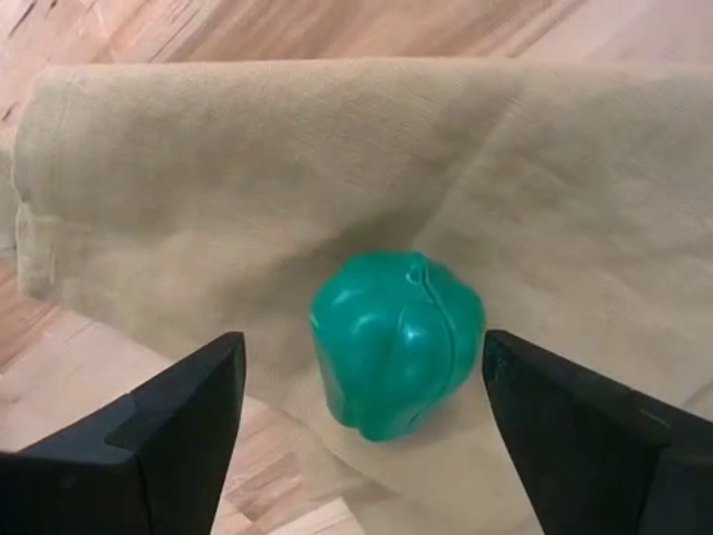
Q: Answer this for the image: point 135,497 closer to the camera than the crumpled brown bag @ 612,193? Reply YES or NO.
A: YES.
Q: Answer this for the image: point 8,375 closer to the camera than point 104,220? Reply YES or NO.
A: NO.
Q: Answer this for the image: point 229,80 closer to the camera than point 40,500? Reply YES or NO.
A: NO.
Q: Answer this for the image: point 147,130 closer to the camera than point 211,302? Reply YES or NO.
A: YES.
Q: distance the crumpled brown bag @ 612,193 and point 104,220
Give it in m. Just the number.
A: 0.151
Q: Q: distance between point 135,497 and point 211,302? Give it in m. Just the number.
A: 0.106
